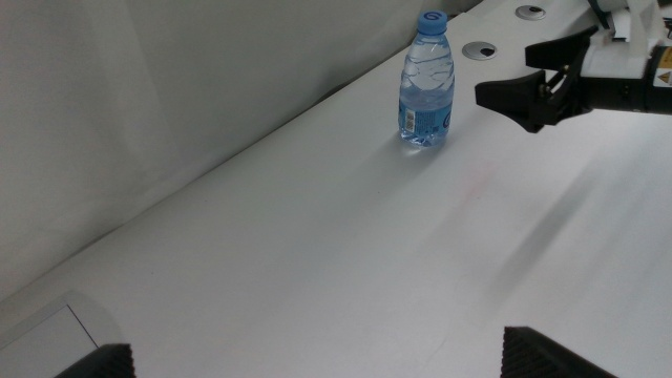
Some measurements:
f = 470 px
Measured from the camera, the bottle at (425,79) is 0.525 meters away.
Measured from the camera, pixel (369,243) is 0.504 meters away.
Measured from the camera, pixel (306,246) is 0.511 meters away.
Measured from the camera, pixel (167,36) is 0.447 meters away.
Measured from the camera, pixel (174,242) is 0.530 meters away.
Measured from the camera, pixel (7,350) is 0.453 meters away.
Relative to the camera, pixel (117,221) sits at a depth of 0.526 meters.
